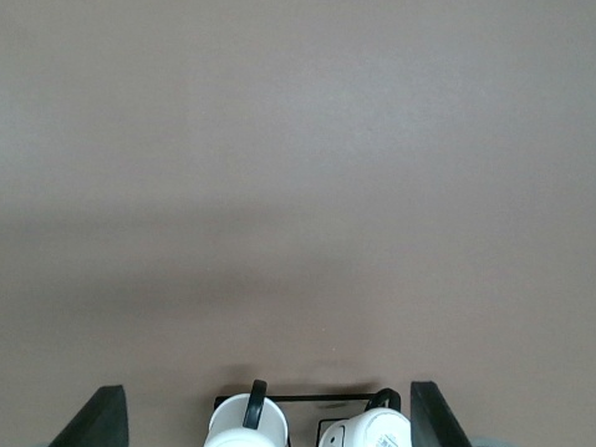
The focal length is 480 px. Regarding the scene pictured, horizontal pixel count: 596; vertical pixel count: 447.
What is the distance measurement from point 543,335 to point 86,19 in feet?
2.28

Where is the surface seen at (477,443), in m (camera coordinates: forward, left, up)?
(0.651, -0.243, -0.298)

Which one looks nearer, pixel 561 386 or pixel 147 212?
pixel 147 212

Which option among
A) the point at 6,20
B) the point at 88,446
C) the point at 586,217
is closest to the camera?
the point at 88,446

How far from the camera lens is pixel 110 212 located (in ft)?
1.97

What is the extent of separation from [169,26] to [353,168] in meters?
0.28

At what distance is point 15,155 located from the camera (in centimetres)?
58.8

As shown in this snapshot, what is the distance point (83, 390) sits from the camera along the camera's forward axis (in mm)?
632

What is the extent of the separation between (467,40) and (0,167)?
59.0cm

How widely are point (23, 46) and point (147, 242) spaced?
10.81 inches

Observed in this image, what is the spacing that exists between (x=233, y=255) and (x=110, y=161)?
191 millimetres

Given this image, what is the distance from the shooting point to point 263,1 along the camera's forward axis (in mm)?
562

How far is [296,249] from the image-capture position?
0.61 metres

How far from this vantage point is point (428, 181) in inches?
23.50

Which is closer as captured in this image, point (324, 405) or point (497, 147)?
point (497, 147)

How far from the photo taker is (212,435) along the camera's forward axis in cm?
51.8

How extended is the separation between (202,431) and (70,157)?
0.39m

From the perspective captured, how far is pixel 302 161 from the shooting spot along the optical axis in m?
0.59

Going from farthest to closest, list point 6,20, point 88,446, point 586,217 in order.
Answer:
point 586,217, point 6,20, point 88,446

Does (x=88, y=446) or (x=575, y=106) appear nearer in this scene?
(x=88, y=446)

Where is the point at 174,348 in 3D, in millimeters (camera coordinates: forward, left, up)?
(628, 160, -161)

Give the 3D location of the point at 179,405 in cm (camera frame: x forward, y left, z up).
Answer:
(64.0, 15.7, -24.1)

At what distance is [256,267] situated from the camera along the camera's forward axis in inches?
24.12
